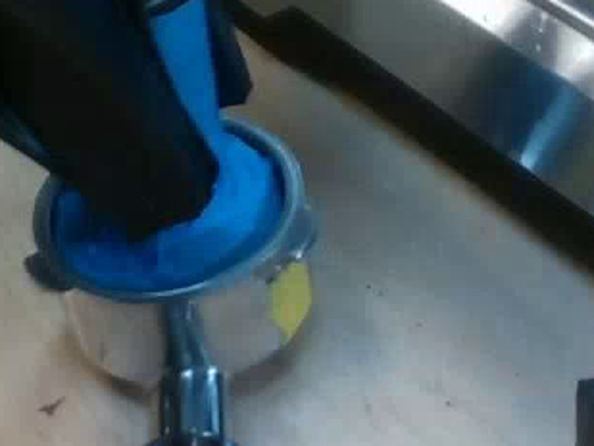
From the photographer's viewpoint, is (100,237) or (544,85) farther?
(544,85)

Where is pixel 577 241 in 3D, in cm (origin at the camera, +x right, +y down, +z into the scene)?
(7.1, 0.5, 30.2)

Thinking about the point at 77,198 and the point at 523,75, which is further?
the point at 523,75

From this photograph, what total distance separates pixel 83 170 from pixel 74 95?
2.0 cm

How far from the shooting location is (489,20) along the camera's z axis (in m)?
0.277

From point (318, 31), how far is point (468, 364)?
4.14 inches

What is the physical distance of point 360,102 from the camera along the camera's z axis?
0.333 meters

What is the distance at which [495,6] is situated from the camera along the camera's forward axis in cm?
27.9

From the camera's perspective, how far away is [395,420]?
0.267 metres

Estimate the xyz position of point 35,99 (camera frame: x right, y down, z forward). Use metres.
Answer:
(-0.045, -0.022, 0.202)

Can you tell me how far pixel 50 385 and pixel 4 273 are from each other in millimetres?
36

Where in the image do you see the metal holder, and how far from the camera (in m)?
(181, 318), 0.241 m

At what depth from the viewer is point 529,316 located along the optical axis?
28.6 cm

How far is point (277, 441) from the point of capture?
0.262 meters

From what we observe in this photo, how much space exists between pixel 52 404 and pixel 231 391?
0.135 feet

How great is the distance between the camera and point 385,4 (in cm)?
29.5

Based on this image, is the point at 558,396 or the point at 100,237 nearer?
the point at 100,237

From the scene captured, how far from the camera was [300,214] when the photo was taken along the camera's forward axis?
24.9cm
